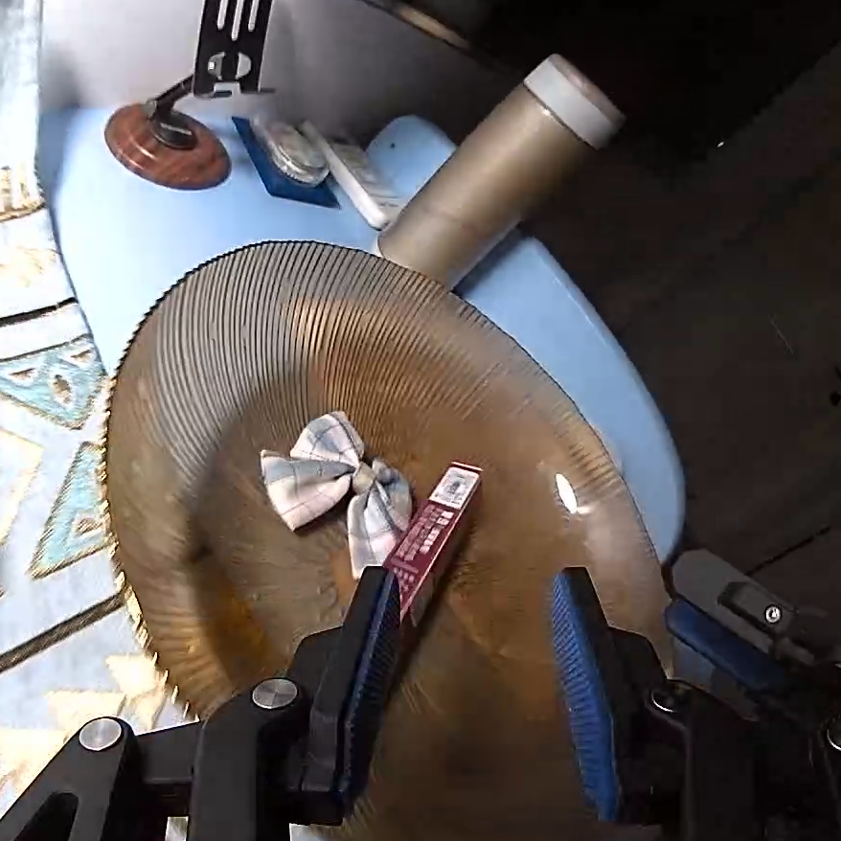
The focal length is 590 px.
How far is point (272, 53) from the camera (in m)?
0.35
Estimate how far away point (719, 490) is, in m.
1.83
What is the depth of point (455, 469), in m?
0.32
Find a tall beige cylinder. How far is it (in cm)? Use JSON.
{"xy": [554, 120], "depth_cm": 33.8}
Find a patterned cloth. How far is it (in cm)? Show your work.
Position in the image: (325, 465)
Opposite edges: (293, 445), (391, 550)
Size in the image = sqrt((391 - 293)^2 + (550 - 445)^2) = 144 px
Physical size: about 6.5 cm
Depth = focal length * physical size / size in the image = 590 * 6.5 / 144 = 26.6 cm
